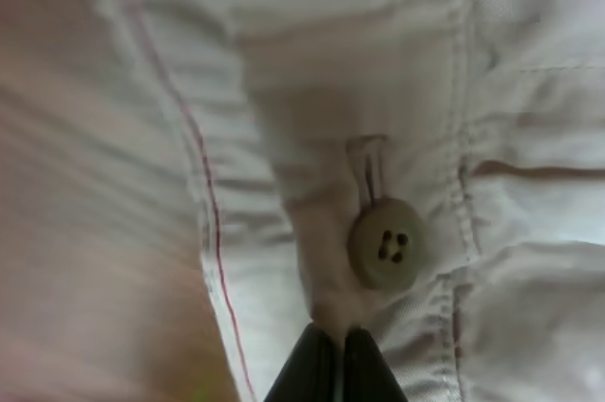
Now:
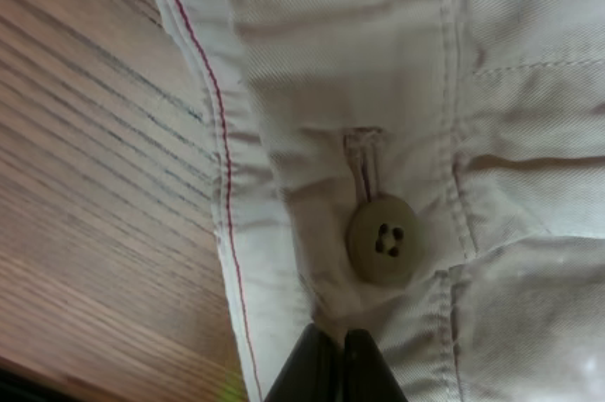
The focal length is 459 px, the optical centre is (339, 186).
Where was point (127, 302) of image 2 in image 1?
[71, 346]
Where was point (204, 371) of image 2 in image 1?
out of view
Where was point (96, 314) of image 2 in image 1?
[39, 357]
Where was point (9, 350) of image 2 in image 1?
out of view
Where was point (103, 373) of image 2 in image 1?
out of view
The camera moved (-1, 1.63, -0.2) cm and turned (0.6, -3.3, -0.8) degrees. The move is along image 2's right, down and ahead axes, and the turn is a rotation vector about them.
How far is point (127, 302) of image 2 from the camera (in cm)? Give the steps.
In image 1: (71, 346)
Lens distortion: small
Corrected for the turn = (71, 346) rotated by (-0.6, 3.3, 0.8) degrees = (102, 343)
Disparity in y = 343 - 302 = 41 px
Pixels from centre = 343 - 186 = 157 px
Depth = (focal length × move down - pixels from centre × move ahead) / disparity = (459 × 1.63 - 157 × (-0.2)) / 41 = (748.17 - (-31.4)) / 41 = 779.57 / 41 = 19.0 cm
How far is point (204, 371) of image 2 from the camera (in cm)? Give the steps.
In image 1: out of view, so can't triangulate
Depth by eye ≈ 21.6 cm
